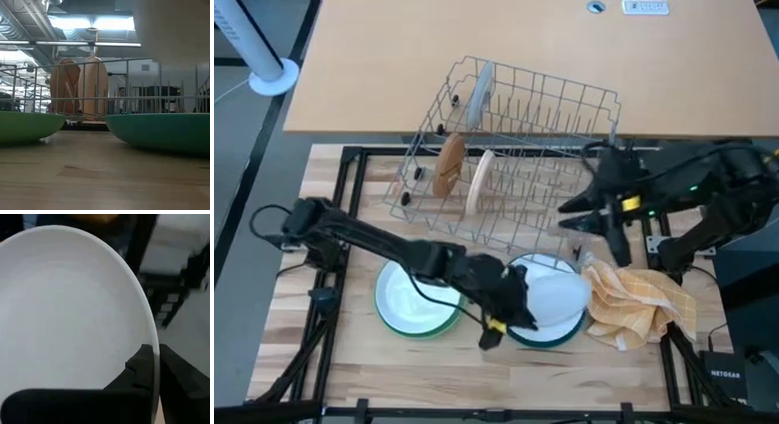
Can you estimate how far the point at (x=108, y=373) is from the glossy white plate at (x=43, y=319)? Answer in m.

Roughly 0.066 m in a straight line.

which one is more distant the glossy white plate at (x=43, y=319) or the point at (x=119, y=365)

The glossy white plate at (x=43, y=319).

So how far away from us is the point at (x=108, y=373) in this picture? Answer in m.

That's 0.131 m.

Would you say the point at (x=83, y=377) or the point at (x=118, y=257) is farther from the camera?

Farther: the point at (x=83, y=377)

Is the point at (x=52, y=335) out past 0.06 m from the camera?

yes

